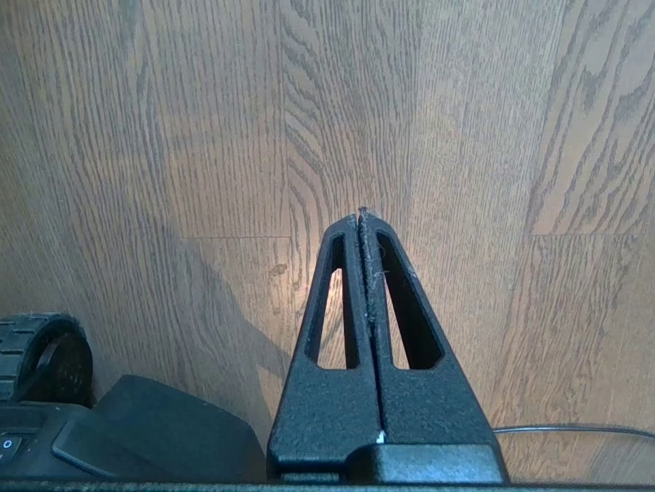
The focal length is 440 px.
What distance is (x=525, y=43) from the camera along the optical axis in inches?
15.39

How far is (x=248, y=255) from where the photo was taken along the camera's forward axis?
1.579 ft

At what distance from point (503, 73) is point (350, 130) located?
14.8cm

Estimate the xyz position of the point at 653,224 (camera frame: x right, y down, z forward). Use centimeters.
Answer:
(34.0, -2.2, 45.8)

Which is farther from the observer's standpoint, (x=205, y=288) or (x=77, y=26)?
(x=205, y=288)

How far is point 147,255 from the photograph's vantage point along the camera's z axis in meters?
0.485

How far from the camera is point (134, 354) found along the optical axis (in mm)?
539

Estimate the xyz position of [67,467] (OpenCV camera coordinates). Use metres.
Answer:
(-0.189, 0.160, 0.314)

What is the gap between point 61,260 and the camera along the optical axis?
489 millimetres

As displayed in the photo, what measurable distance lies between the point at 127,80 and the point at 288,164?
0.553 feet

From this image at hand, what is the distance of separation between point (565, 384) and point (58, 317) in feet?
1.961

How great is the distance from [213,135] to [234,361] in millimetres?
273

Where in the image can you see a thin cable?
(608, 428)

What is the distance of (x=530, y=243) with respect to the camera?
1.526 feet

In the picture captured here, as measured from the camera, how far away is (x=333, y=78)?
40.7 cm

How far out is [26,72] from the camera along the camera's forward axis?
1.344 ft

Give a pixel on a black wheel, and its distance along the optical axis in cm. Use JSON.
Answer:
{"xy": [24, 356], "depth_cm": 41.9}

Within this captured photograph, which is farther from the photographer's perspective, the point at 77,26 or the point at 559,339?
the point at 559,339
